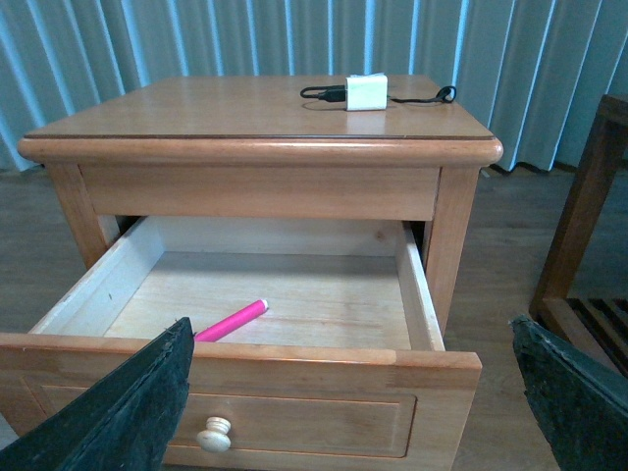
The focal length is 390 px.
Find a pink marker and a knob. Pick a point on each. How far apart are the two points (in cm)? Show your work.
Pink marker: pixel (214, 333), depth ≈ 40.7 cm
Knob: pixel (214, 441), depth ≈ 28.0 cm
Gap in the image plane ≈ 5.8 cm
Depth gap = 40.7 − 28.0 = 12.7 cm
Total distance = √(gap in the image plane² + depth gap²) = √(5.8² + 12.7²) = 14.0 cm
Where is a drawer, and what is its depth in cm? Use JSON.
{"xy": [340, 380], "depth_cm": 25.6}
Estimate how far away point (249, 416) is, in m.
0.286
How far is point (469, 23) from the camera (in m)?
1.382
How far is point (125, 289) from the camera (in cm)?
45.2
